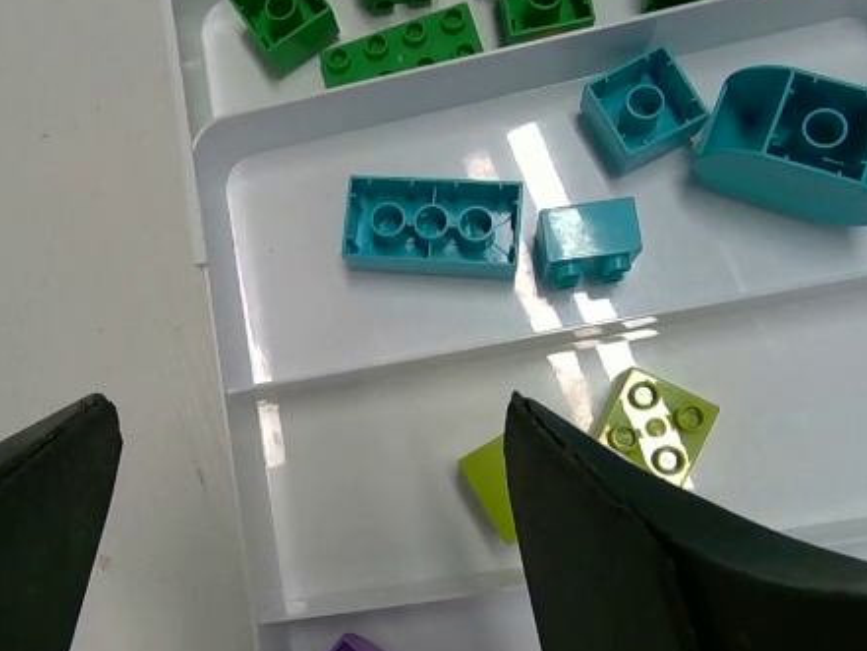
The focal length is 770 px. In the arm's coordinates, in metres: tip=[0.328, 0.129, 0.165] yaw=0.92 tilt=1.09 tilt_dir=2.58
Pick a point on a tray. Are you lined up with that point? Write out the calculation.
Tray: pixel (215, 272)
Spot straight below the gripper: (390, 449)
Offset right in the picture ≈ -0.063 m
Offset up in the picture ≈ 0.065 m
Picture right, in the arm's axes = (cos(yaw), sin(yaw)) = (cos(0.92), sin(0.92)) = (0.606, 0.796)
Picture up, in the arm's axes = (-sin(yaw), cos(yaw)) = (-0.796, 0.606)
Move = offset right * picture right + offset up * picture up = -0.063 * (0.606, 0.796) + 0.065 * (-0.796, 0.606) = (-0.090, -0.011) m
Target = tip + move = (0.328, 0.129) + (-0.090, -0.011) = (0.238, 0.118) m
Distance to move = sqrt((-0.090)^2 + (-0.011)^2) = 0.091 m
Lined up (within 0.02 m)? 0.091 >= 0.02, so no
